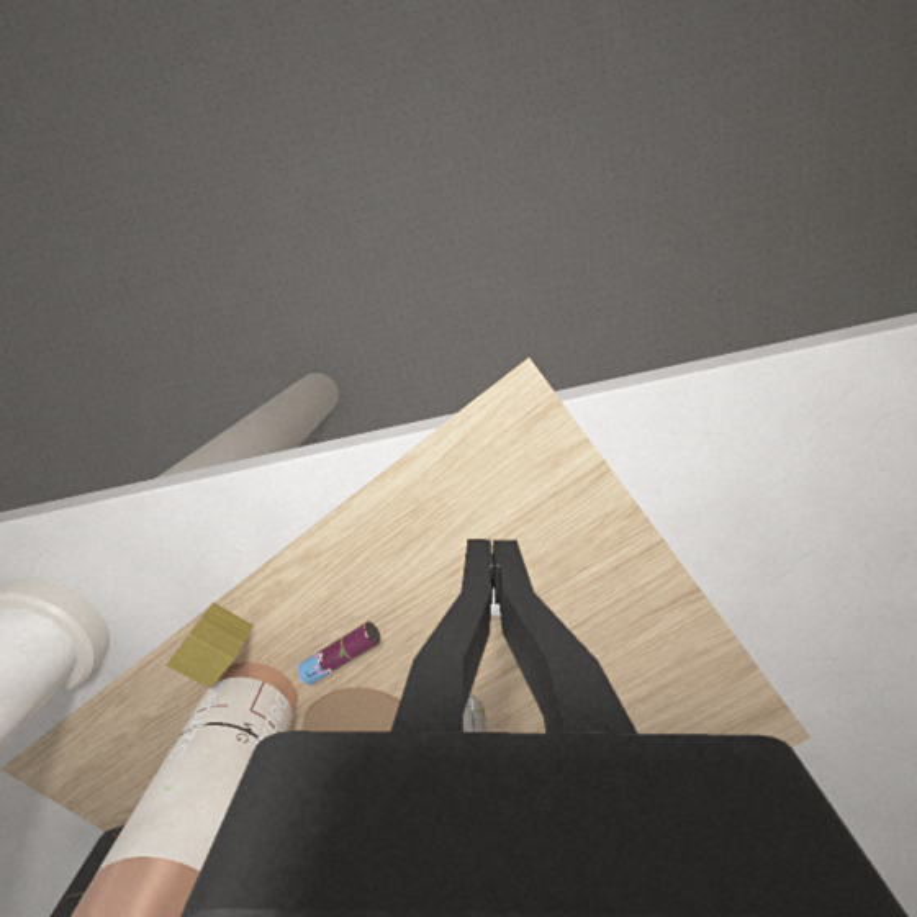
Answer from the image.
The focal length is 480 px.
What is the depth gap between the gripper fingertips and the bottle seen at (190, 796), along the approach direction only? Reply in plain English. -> Something like 0.040 metres.
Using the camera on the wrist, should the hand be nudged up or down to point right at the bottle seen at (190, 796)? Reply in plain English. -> Move the hand down.
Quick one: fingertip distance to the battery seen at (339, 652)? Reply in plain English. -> Distance is 0.227 metres.
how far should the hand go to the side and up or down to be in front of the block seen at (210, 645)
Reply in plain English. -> Shift it 0.179 metres to the left and 0.140 metres down.
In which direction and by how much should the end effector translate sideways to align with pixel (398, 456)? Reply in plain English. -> Close to 0.052 metres to the left.
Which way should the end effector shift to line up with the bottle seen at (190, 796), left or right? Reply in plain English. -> Should be left.
